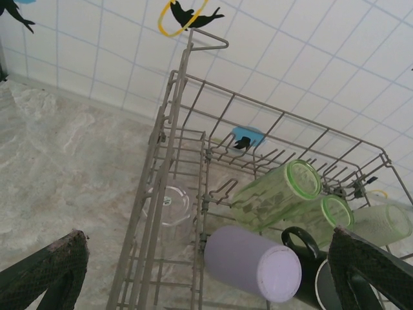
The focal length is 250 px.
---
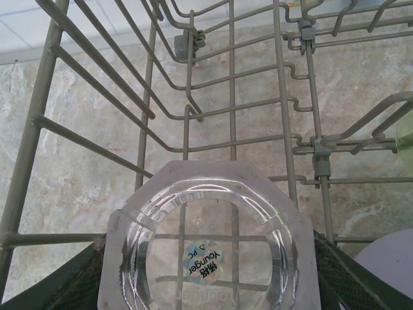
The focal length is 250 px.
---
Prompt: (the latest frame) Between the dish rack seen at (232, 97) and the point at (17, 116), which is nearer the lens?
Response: dish rack seen at (232, 97)

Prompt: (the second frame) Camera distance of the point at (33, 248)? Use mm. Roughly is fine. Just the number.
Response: 254

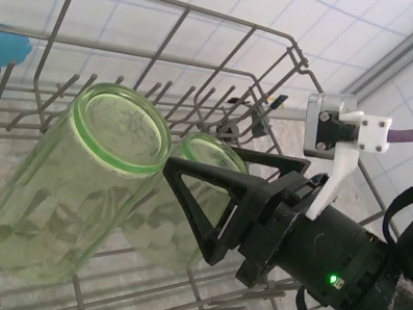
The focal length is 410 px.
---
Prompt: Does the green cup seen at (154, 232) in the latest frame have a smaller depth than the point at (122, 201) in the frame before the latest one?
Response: No

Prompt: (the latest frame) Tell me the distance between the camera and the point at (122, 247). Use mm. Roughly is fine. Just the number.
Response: 391

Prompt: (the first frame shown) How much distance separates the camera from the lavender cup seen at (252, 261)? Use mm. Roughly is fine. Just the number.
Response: 286

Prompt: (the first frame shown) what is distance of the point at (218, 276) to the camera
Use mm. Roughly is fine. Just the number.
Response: 349

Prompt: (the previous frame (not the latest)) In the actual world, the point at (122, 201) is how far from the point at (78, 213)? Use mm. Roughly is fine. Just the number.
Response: 50

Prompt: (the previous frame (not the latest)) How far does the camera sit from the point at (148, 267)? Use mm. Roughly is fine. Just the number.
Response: 93

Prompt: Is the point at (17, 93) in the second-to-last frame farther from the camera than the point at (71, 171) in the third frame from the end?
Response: No

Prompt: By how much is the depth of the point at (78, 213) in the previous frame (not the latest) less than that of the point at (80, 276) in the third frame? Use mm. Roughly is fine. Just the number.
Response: 97

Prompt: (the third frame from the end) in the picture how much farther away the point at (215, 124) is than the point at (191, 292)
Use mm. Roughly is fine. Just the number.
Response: 231

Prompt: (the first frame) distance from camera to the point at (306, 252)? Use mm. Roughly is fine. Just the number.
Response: 362

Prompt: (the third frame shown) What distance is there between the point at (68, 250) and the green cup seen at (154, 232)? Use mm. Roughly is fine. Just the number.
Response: 84

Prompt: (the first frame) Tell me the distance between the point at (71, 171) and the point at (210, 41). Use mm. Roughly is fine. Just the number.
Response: 340

